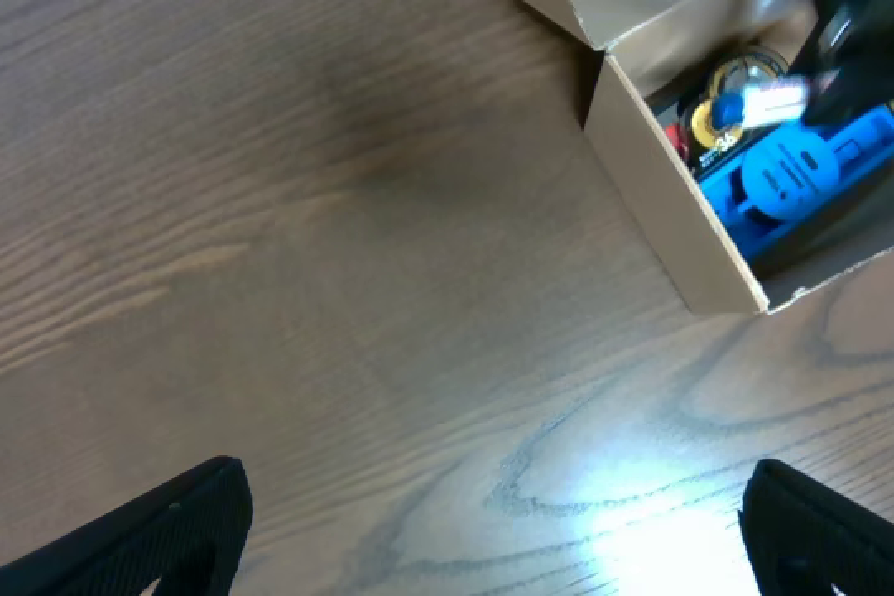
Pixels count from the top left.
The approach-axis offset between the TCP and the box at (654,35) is 0.206 m.
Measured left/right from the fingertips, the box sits 0.076 m to the right.
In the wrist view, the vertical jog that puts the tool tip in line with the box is 0.073 m up.
